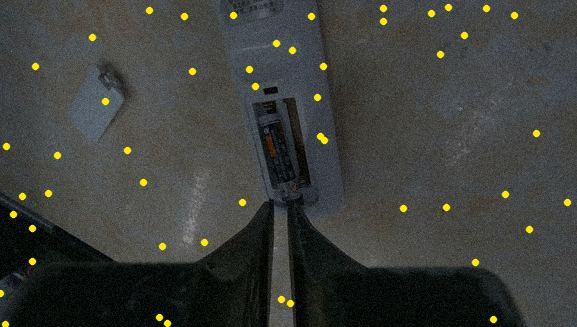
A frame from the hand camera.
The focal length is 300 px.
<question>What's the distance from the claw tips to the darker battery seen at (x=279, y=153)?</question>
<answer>28 mm</answer>
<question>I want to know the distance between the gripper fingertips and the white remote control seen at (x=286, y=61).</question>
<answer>69 mm</answer>
